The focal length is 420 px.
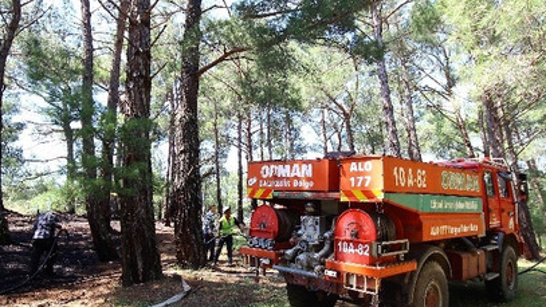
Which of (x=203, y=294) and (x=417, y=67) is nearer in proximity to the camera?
(x=203, y=294)

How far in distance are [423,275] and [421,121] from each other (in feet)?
68.8

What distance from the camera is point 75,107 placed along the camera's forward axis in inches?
267

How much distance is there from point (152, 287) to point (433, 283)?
4912 millimetres

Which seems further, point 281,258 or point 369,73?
point 369,73

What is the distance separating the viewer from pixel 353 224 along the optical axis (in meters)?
4.20

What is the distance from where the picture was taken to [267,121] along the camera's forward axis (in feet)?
85.1

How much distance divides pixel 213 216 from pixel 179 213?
2.79m

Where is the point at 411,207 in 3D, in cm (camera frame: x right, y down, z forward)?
(148, 57, 437)

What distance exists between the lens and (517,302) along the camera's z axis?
6.59 meters

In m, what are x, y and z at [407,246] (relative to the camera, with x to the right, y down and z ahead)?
(1.43, 0.98, 4.34)

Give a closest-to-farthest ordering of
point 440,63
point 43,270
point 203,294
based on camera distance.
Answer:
point 203,294 < point 43,270 < point 440,63

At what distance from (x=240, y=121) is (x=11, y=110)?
12.8 metres

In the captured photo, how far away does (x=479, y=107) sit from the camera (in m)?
14.6

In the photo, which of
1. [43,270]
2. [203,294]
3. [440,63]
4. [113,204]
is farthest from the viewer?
[113,204]

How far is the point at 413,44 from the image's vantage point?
656 inches

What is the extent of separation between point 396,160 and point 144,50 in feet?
18.2

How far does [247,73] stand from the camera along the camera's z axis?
32.7 ft

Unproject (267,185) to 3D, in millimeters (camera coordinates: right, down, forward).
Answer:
(-60, 419, 5435)

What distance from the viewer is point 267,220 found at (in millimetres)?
5294

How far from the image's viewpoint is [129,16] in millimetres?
7811

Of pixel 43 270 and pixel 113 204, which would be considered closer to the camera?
pixel 43 270

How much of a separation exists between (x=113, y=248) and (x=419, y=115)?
62.4 ft
